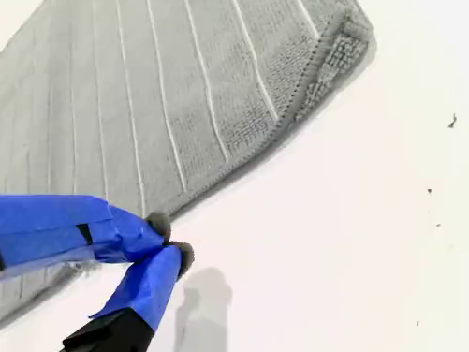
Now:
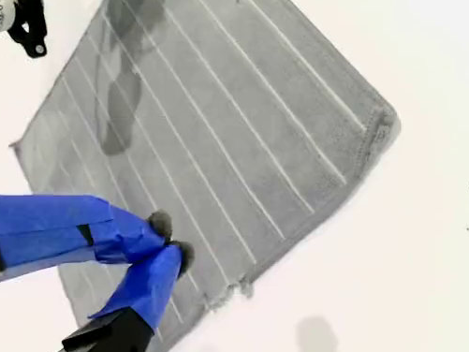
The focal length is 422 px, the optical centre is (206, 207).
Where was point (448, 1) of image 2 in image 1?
out of view
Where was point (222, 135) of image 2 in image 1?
[166, 57]
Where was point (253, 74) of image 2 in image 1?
out of view
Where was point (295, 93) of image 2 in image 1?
[257, 4]
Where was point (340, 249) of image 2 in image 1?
[243, 212]
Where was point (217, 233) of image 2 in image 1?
[122, 176]
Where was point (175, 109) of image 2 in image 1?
[133, 27]
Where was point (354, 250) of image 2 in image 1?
[260, 216]
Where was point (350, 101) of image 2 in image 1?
[317, 11]
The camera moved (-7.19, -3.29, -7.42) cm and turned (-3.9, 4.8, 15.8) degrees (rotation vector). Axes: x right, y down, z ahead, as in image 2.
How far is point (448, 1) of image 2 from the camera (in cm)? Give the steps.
Match in image 1: out of view, so can't triangulate
Depth by eye ≈ 20.1 cm
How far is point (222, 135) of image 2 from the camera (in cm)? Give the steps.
Match in image 1: (166, 57)
Lens distortion: small
Corrected for the turn = (166, 57) rotated by (3.9, -4.8, -15.8) degrees = (84, 44)
Disparity in x = 84 − 222 = -138 px
Pixels from centre = 84 − 206 = -122 px
Depth = (focal length × move right − pixels from centre × move ahead) ÷ disparity = (422 × (-7.19) − (-122) × (-7.42)) ÷ (-138) = (-3034.18 − 905.24) ÷ (-138) = -3939.42 ÷ (-138) = 28.5 cm
